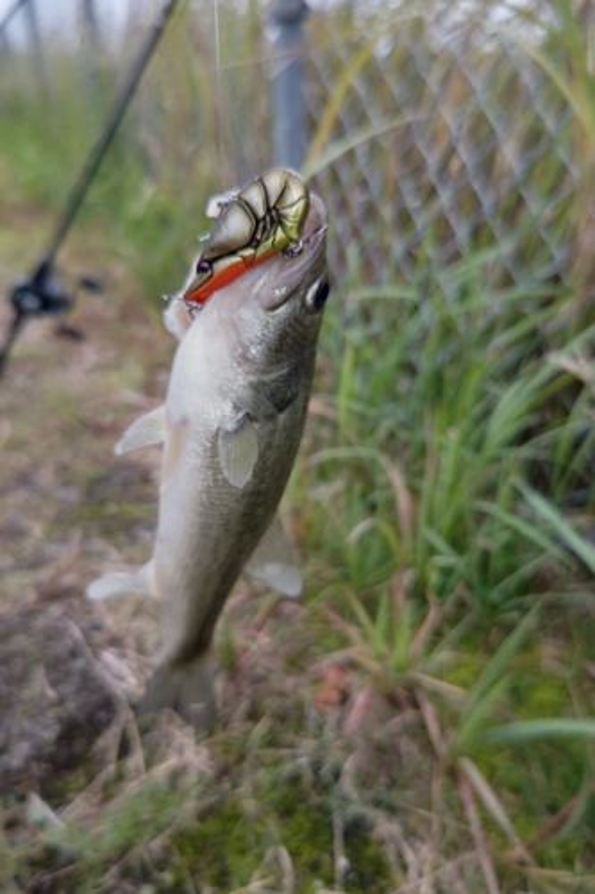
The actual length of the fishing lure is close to 6 cm.
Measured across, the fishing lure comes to 3 cm.
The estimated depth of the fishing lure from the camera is 33 cm.
